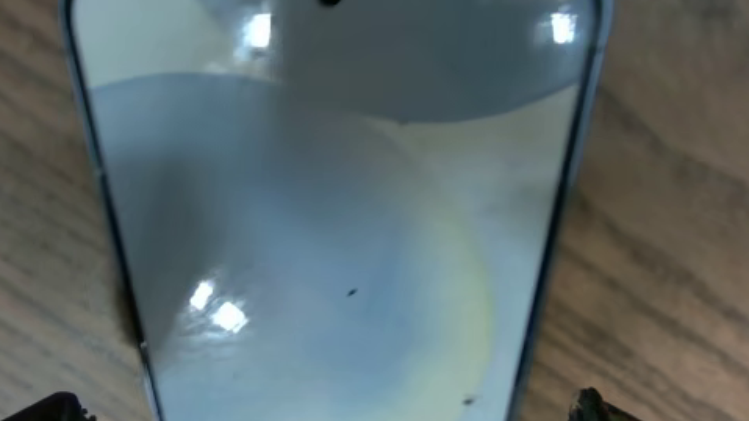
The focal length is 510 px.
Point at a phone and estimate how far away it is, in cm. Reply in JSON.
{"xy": [335, 108], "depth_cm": 7.5}
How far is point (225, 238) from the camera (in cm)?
8.6
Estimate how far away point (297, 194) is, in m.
0.082
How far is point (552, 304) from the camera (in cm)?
10.3
